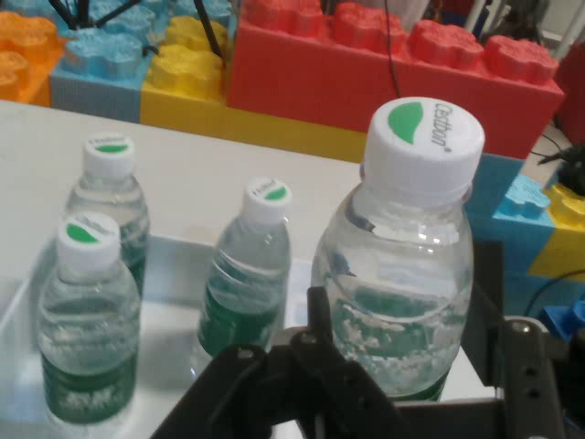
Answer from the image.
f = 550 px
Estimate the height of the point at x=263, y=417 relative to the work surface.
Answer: 0.289 m
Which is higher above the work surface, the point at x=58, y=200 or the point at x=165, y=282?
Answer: the point at x=165, y=282
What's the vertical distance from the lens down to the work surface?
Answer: 0.404 m
